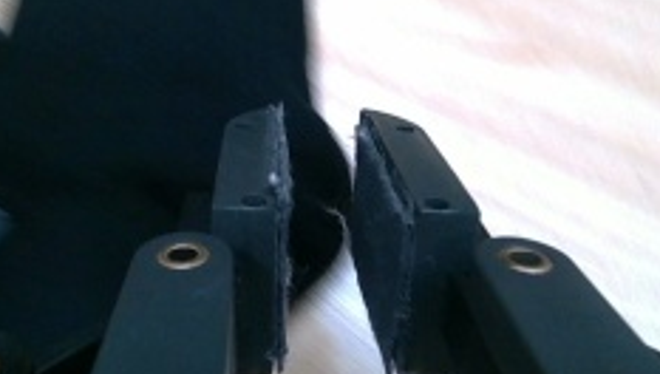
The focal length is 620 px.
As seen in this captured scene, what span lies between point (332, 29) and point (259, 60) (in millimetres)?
26

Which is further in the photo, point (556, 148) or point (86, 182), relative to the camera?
point (556, 148)

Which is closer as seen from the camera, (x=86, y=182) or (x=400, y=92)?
(x=86, y=182)

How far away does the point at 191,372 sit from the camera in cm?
5.3

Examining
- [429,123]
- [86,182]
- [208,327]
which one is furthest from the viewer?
[429,123]

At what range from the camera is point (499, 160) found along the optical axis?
0.157 meters

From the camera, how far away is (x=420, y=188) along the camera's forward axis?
0.078 m

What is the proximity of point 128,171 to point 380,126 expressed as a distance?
6.4 cm

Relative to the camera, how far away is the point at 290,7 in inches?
6.65

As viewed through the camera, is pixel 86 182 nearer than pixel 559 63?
Yes

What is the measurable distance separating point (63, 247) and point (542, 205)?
0.108m

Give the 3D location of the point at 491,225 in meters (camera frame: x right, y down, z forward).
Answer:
(0.037, 0.009, 0.148)

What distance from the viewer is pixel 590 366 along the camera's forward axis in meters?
0.057

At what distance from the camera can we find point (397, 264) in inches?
3.09

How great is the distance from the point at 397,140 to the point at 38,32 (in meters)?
0.111

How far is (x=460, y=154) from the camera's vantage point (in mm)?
156

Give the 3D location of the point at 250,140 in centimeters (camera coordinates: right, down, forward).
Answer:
(-1.1, -0.7, 8.6)

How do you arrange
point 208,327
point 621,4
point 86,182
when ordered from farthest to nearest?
point 621,4 > point 86,182 > point 208,327

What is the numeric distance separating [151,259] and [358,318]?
7.5cm

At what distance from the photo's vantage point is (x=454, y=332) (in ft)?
0.253

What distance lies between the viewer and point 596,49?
0.581 feet

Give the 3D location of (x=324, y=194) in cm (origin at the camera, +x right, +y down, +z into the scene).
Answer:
(-0.2, 0.1, 12.9)

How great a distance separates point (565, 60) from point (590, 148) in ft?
0.092
